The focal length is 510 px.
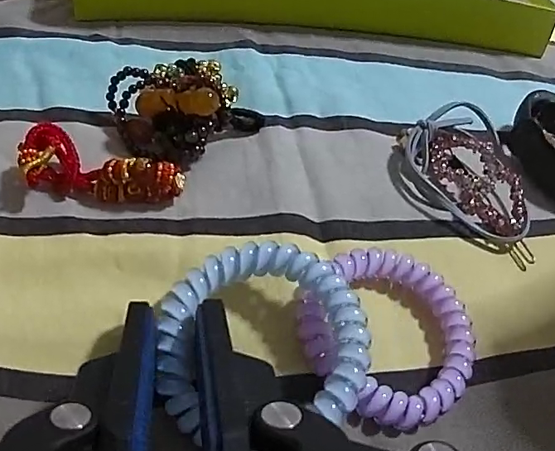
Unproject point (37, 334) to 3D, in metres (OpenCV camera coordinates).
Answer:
(-0.059, 0.029, 0.117)

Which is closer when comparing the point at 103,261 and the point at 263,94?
the point at 103,261

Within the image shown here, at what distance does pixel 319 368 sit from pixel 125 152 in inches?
3.74

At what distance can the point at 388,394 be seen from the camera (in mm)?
118

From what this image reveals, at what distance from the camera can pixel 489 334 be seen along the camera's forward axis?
0.472ft

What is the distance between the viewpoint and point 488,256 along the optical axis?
16.5 cm

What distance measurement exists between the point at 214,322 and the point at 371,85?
0.15 m

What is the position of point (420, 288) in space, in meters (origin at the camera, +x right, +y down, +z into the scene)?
(0.042, 0.019, 0.145)

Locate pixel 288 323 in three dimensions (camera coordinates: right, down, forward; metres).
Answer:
(0.003, 0.026, 0.135)

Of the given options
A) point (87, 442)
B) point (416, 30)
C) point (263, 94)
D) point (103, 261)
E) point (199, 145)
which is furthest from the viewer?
point (416, 30)

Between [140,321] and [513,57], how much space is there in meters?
0.26

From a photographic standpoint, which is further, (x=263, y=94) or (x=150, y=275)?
(x=263, y=94)

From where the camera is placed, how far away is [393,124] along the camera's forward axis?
20.1cm

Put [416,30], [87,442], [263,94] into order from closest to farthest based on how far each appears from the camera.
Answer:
[87,442]
[263,94]
[416,30]

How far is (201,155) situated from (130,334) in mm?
83

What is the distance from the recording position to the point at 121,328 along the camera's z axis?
4.87 inches

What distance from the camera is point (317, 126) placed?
0.19 m

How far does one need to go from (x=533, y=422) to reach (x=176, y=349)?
0.10 m

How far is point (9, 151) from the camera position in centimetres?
15.4

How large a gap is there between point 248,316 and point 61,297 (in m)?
0.05

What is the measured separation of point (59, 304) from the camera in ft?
0.41

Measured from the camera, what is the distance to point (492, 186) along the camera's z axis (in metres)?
0.18

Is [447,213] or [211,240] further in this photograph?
[447,213]
